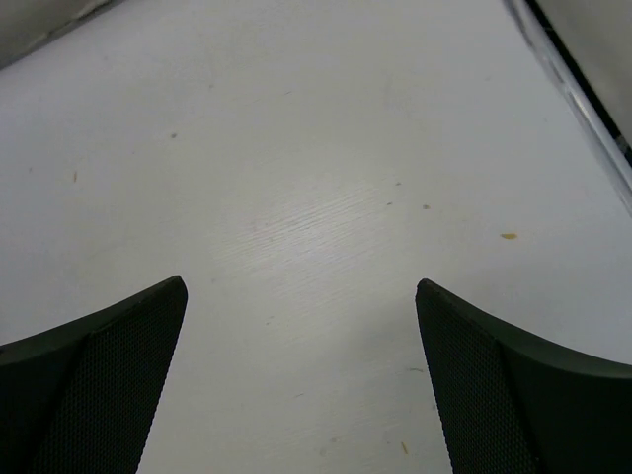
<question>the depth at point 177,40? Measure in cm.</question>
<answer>48.0</answer>
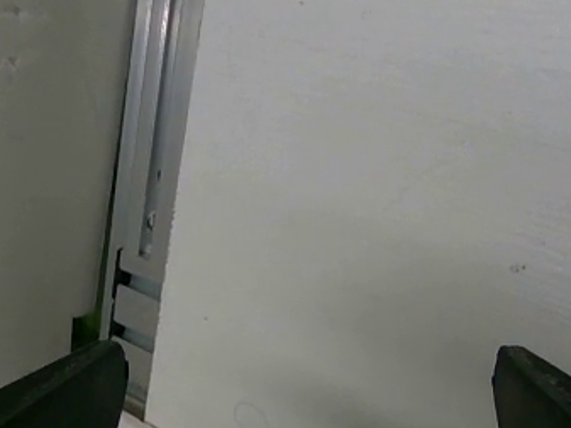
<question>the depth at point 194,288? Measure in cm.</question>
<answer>30.4</answer>
